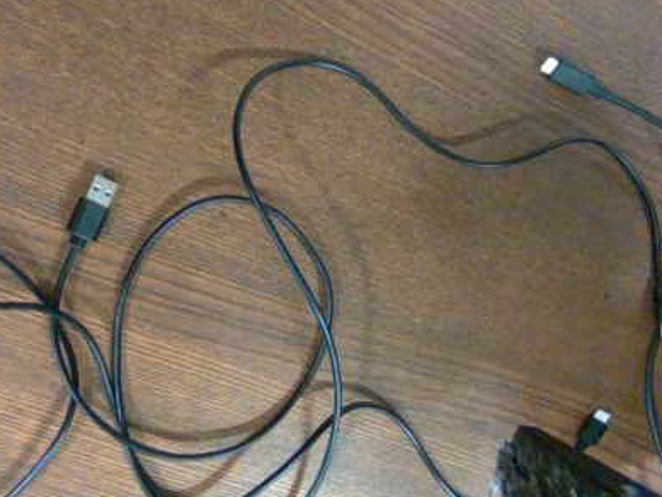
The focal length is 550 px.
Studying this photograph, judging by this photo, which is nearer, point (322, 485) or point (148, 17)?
point (148, 17)

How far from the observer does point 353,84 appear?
29.4 centimetres

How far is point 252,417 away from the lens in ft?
0.914

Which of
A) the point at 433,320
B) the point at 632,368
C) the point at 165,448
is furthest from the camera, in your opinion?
the point at 632,368

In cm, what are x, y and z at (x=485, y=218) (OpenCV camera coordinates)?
(8.4, -1.6, 32.2)

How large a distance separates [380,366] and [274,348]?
6.0cm

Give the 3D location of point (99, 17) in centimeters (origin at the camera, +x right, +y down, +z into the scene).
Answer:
(-11.0, -11.0, 25.0)

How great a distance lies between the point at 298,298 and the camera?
11.25 inches

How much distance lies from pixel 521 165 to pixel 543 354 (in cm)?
10.9

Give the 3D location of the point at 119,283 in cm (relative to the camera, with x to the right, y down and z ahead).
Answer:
(-10.2, 1.7, 25.5)

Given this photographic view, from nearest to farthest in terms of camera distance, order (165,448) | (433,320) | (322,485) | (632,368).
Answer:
(165,448) → (322,485) → (433,320) → (632,368)

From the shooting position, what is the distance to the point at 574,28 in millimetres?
340

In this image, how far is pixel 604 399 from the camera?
1.157 ft

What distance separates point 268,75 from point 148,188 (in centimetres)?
8.3

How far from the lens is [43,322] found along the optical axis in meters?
0.243

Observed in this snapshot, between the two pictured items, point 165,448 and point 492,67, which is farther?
point 492,67

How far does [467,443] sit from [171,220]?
8.08 inches

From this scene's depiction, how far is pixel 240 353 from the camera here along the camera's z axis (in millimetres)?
276

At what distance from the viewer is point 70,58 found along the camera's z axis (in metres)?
0.245

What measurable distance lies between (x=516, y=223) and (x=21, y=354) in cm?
27.1

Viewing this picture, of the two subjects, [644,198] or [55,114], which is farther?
[644,198]

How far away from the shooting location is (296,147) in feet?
0.932

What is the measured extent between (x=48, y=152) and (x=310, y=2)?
0.151 metres
